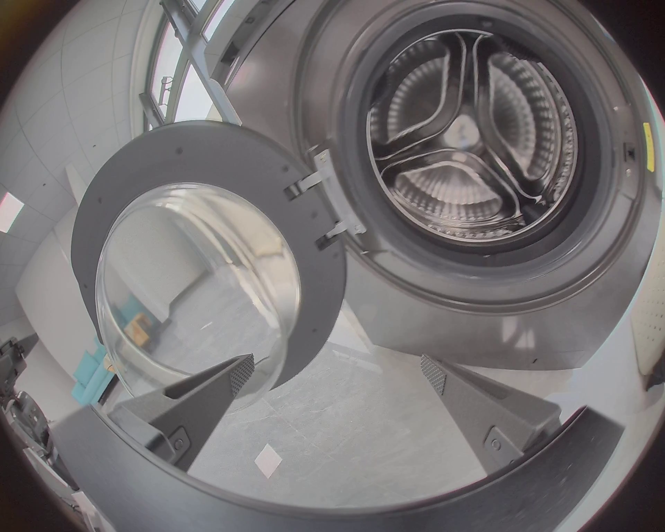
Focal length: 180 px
How far apart, point to point, are the drum located at (471, 138) and the spot at pixel (368, 265)? Don't use digits. Answer: thirty-seven centimetres
The spot at pixel (278, 397) and the spot at pixel (374, 293): distance? Don't use digits. Answer: fifty-two centimetres
what is distance of the spot at pixel (278, 397) to the camera
Don't use digits. Answer: fifty-three centimetres
From where this photo was taken, how far away is the drum located at (471, 138)? Don't use digits. Answer: twenty-eight centimetres
